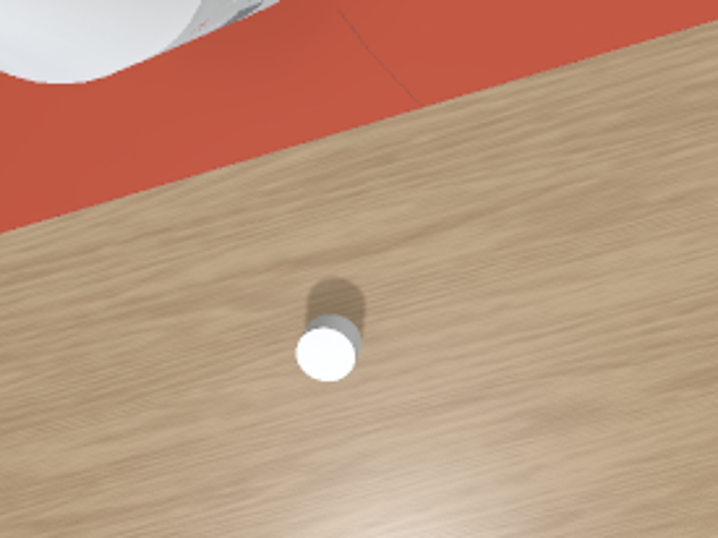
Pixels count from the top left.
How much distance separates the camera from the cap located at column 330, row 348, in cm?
38.4 centimetres
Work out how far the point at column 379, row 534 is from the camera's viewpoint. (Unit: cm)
42.6 centimetres
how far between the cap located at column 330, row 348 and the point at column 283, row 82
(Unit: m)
0.099 metres
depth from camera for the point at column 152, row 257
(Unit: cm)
39.8 centimetres
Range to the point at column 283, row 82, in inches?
14.3 inches
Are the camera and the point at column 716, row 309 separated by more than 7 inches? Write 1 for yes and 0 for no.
1
